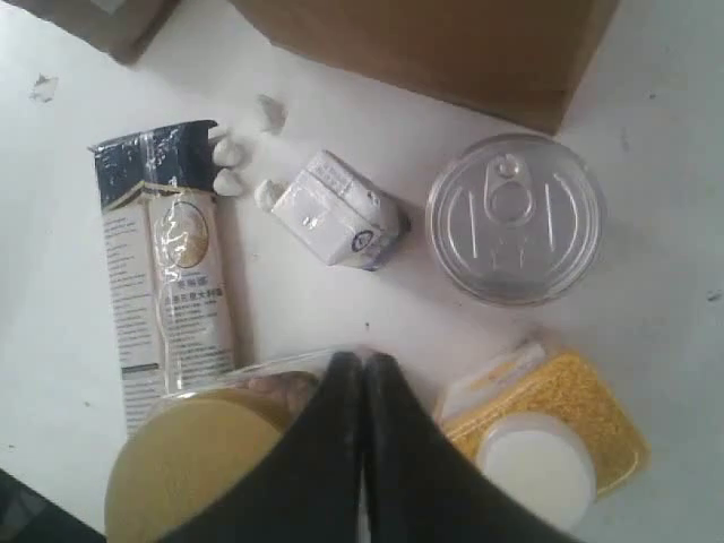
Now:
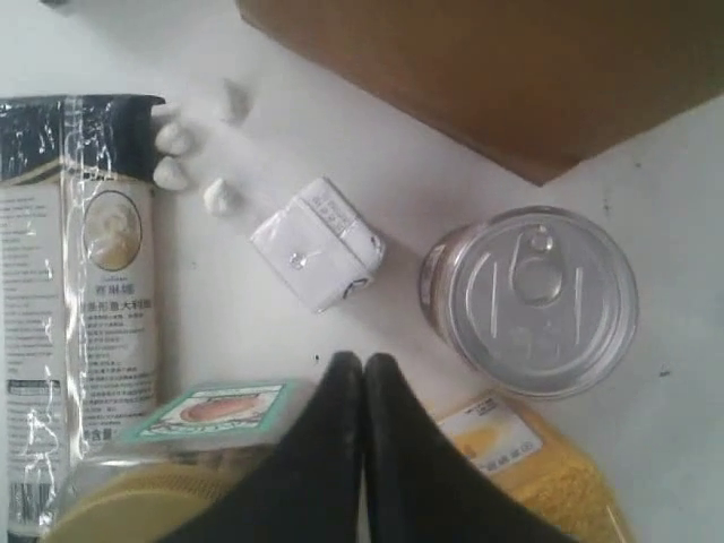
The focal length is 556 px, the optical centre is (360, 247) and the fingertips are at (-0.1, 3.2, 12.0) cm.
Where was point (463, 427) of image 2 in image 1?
[495, 364]
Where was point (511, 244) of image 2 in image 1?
[481, 174]
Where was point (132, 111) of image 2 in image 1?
[190, 135]
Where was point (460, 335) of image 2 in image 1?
[445, 261]
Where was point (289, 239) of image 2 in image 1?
[301, 206]
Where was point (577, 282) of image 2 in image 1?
[547, 196]
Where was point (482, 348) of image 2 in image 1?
[466, 270]
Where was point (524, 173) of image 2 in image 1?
[528, 124]
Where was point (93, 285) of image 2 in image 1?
[175, 281]
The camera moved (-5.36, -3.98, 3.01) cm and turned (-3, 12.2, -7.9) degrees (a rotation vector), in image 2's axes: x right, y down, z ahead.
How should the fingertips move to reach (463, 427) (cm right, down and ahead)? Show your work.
Same point in image 1: (495, 364)
Lens distortion: small
Corrected for the turn = (495, 364) rotated by (3, -12.2, 7.9) degrees = (359, 340)
Disparity in x = 359 − 463 = -104 px
Pixels from centre = 359 − 360 = -1 px
Depth = (focal length × move right − pixels from centre × move ahead) ÷ disparity = (556 × (-5.36) − (-1) × 3.01) ÷ (-104) = (-2980.16 − (-3.01)) ÷ (-104) = -2977.15 ÷ (-104) = 28.6 cm
Right of the camera = (x − centre x) × depth ÷ focal length = (463 − 360) × 28.6 ÷ 556 = 5.3 cm
Down from the camera = (y − centre y) × depth ÷ focal length = (427 − 247) × 28.6 ÷ 556 = 9.3 cm
Offset = (right, down, depth) − fingertips = (5.3, 9.3, 28.6) − (-0.1, 3.2, 12.0) = (5.4, 6.1, 16.6) cm
Between the fingers? no
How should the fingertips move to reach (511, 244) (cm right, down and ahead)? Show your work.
Same point in image 1: (481, 174)
Lens distortion: small
Corrected for the turn = (481, 174) rotated by (3, -12.2, 7.9) degrees = (372, 155)
Disparity in x = 372 − 511 = -139 px
Pixels from centre = 372 − 360 = 12 px
Depth = (focal length × move right − pixels from centre × move ahead) ÷ disparity = (556 × (-5.36) − 12 × 3.01) ÷ (-139) = (-2980.16 − 36.12) ÷ (-139) = -3016.28 ÷ (-139) = 21.7 cm
Right of the camera = (x − centre x) × depth ÷ focal length = (511 − 360) × 21.7 ÷ 556 = 5.9 cm
Down from the camera = (y − centre y) × depth ÷ focal length = (244 − 247) × 21.7 ÷ 556 = -0.1 cm
Offset = (right, down, depth) − fingertips = (5.9, -0.1, 21.7) − (-0.1, 3.2, 12.0) = (6.0, -3.3, 9.7) cm
Between the fingers? no
